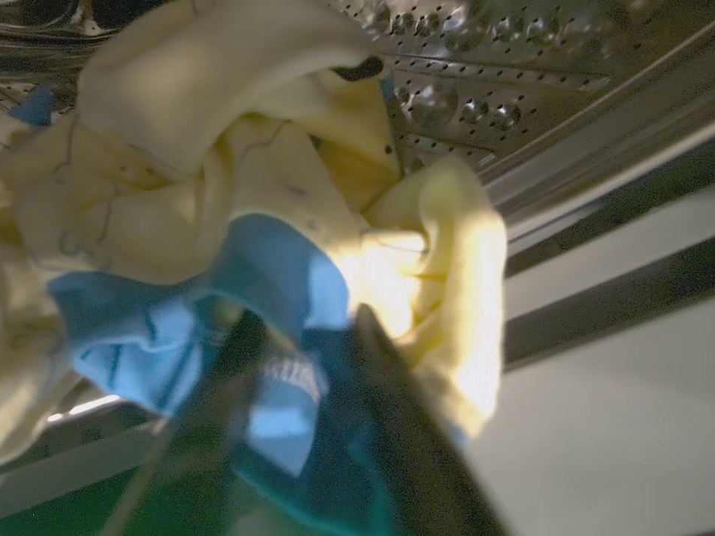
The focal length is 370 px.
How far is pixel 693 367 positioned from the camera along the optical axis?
551mm

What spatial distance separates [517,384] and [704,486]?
0.27m

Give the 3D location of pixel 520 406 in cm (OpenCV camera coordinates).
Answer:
(19.7, 16.9, 47.5)

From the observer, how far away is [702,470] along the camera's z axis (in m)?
0.49

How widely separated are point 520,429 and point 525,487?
0.206 ft

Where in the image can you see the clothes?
(171, 186)

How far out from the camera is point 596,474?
463 millimetres

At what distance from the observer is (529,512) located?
1.416 ft

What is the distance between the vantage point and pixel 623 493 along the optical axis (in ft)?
1.51

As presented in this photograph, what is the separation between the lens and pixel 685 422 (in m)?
0.52

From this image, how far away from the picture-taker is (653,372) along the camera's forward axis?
53.3 centimetres

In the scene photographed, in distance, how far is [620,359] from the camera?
1.733 feet

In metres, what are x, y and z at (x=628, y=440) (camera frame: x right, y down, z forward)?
(0.335, 0.214, 0.488)
